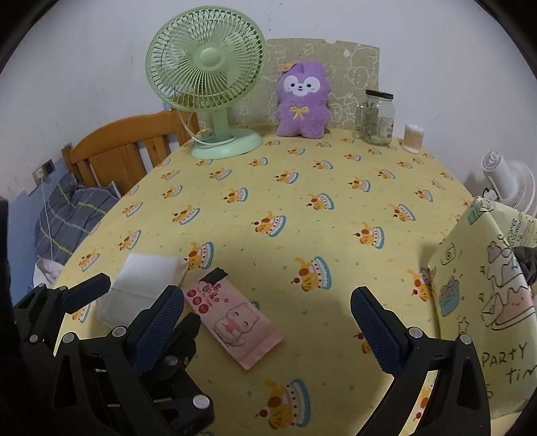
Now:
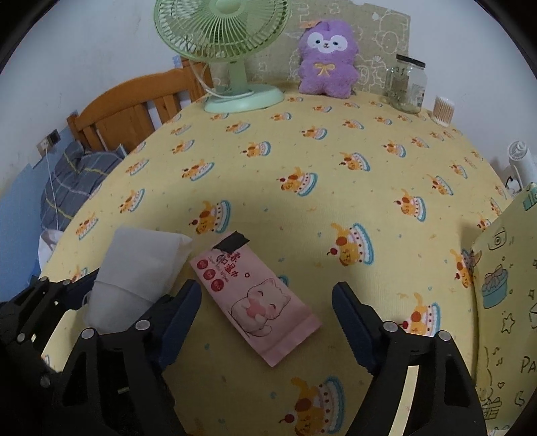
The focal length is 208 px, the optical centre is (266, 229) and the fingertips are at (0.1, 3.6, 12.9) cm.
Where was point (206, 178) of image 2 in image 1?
[193, 222]
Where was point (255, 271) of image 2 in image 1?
[232, 297]
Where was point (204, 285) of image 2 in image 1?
[193, 309]
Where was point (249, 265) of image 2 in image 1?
[227, 293]
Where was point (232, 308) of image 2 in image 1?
[215, 325]
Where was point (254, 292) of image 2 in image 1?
[232, 313]
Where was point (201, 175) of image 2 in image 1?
[189, 220]
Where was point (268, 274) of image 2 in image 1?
[242, 299]
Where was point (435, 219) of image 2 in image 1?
[394, 245]
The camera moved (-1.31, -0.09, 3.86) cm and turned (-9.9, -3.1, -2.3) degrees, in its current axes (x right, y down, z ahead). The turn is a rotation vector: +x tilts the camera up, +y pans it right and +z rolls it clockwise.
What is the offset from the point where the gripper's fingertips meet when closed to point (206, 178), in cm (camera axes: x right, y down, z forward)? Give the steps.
Same point in image 1: (193, 222)
Lens distortion: small
Without the rotation = (193, 222) rotated by (9.9, 3.1, 2.3) degrees = (205, 183)
Parallax in y = 183 - 178 = 5 px, too small to triangulate
Depth ≈ 20.9 cm
Right of the camera ≈ -6.3 cm
Down from the camera ≈ -5.5 cm
From the fingertips = (right, down, depth) - fingertips = (-6.3, -5.5, 20.9) - (0.1, 3.6, 12.9) = (-6.4, -9.1, 8.0) cm
Would the fingertips close on that exact spot? no
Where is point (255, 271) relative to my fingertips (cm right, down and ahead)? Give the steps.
Same point in image 1: (232, 297)
Lens distortion: too large to triangulate
Depth ≈ 12.7 cm
Right of the camera = (x - centre x) · depth / focal length = (255 - 266) · 12.7 / 208 = -0.7 cm
Down from the camera = (y - centre y) · depth / focal length = (271 - 229) · 12.7 / 208 = 2.6 cm
From the fingertips = (right, down, depth) - fingertips = (-0.7, 2.6, 12.7) - (0.1, 3.6, 12.9) = (-0.8, -1.0, -0.2) cm
Would the fingertips close on that exact spot? maybe
